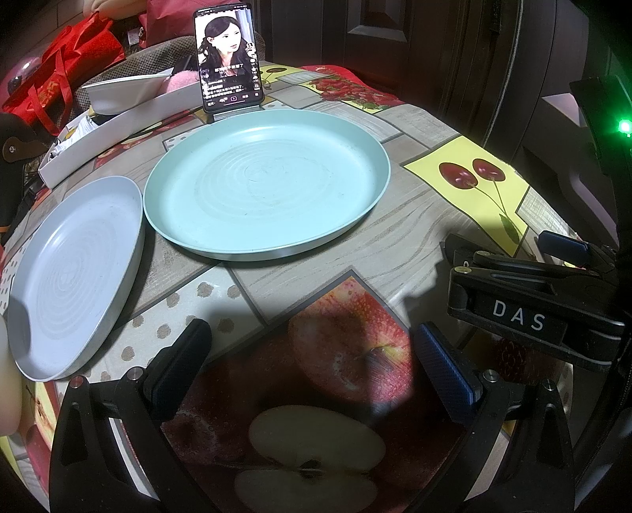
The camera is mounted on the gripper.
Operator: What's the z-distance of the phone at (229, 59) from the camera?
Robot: About 0.204 m from the camera.
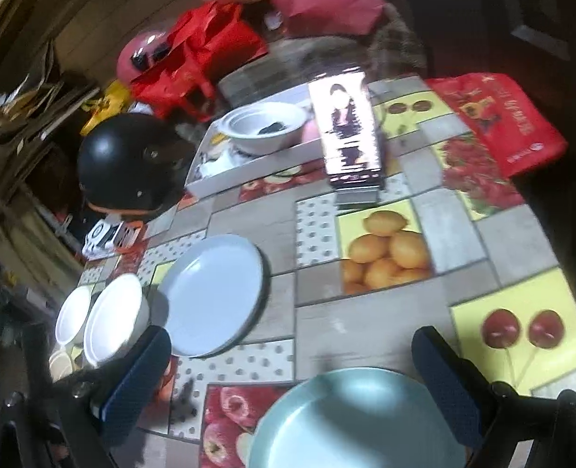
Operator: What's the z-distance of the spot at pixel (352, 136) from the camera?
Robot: About 0.345 m from the camera.
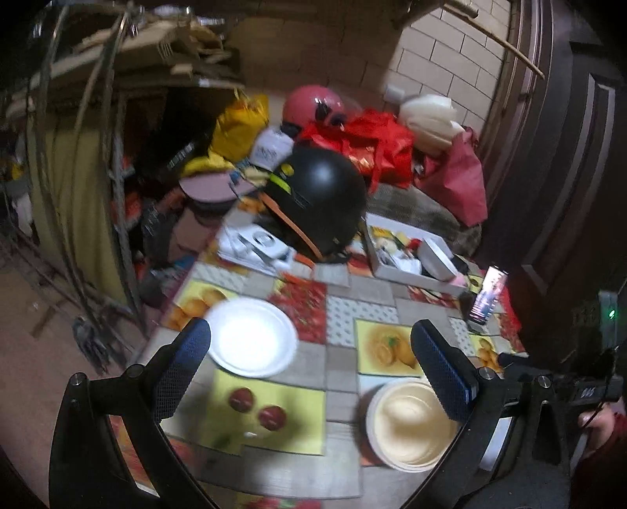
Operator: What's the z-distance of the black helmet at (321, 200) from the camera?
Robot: About 0.459 m from the camera.
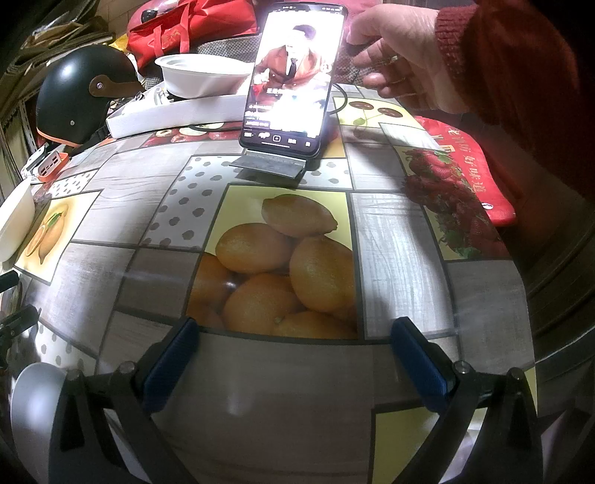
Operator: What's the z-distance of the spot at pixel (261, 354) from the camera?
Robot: About 0.105 m from the camera.
